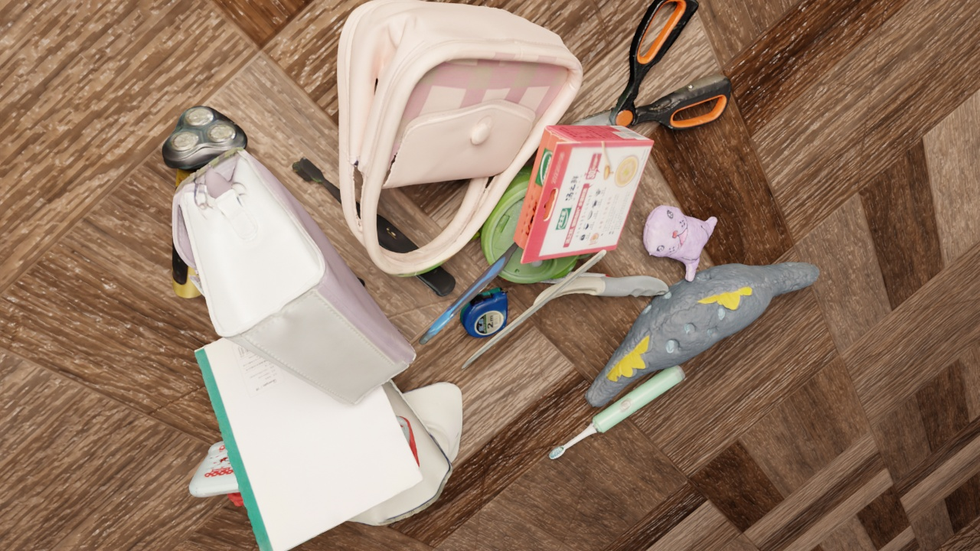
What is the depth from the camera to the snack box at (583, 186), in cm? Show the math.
Opposite edges: (601, 125), (564, 257)
Physical span parallel to the image plane ~ 12.2 cm
Span in pixels = sqrt((601 - 564)**2 + (257 - 125)**2) = 137 px
Focal length ~ 700 px
Distance = focal length * physical span / span in pixels = 700 * 12.2 / 137 = 62.3 cm
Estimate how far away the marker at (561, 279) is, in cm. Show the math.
Opposite edges: (509, 281), (607, 276)
Physical span parallel to the image plane ~ 11.3 cm
Span in pixels = sqrt((607 - 509)**2 + (281 - 276)**2) = 98 px
Distance = focal length * physical span / span in pixels = 700 * 11.3 / 98 = 80.7 cm
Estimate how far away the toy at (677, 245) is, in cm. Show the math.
Opposite edges: (714, 216), (687, 281)
Physical span parallel to the image plane ~ 8.2 cm
Span in pixels = sqrt((714 - 687)**2 + (281 - 216)**2) = 70 px
Distance = focal length * physical span / span in pixels = 700 * 8.2 / 70 = 82.0 cm
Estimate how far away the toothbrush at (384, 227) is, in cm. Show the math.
Opposite edges: (297, 160), (452, 292)
Physical span parallel to the image plane ~ 19.3 cm
Span in pixels = sqrt((452 - 297)**2 + (292 - 160)**2) = 204 px
Distance = focal length * physical span / span in pixels = 700 * 19.3 / 204 = 66.2 cm
